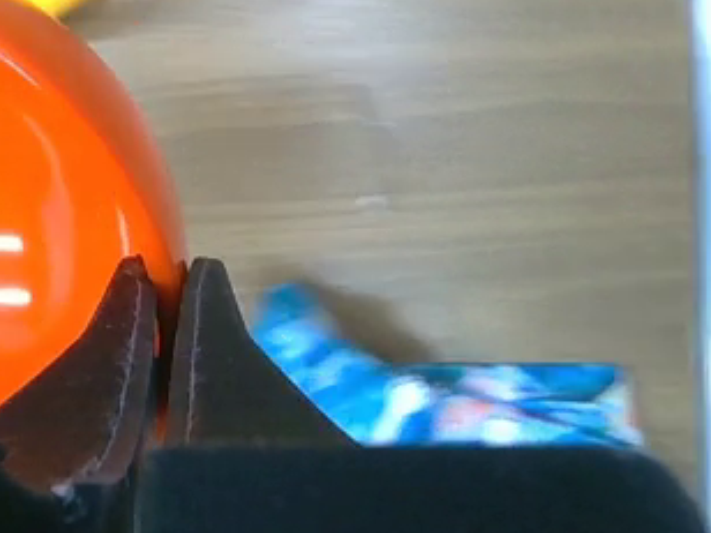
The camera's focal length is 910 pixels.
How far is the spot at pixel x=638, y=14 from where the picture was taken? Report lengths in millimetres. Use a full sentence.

The distance from the camera to the spot at pixel x=638, y=14 is 360 millimetres.

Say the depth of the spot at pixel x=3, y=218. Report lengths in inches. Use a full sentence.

From where the picture was taken, the spot at pixel x=3, y=218 is about 6.4 inches away.

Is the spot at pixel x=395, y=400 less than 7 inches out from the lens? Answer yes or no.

no

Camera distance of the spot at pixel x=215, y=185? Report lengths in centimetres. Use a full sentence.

The estimated depth of the spot at pixel x=215, y=185 from the camera is 36.2 centimetres.

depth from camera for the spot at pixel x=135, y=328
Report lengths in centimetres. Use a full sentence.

The spot at pixel x=135, y=328 sits 10.8 centimetres from the camera.

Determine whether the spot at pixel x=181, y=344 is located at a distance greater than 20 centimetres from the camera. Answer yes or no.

no

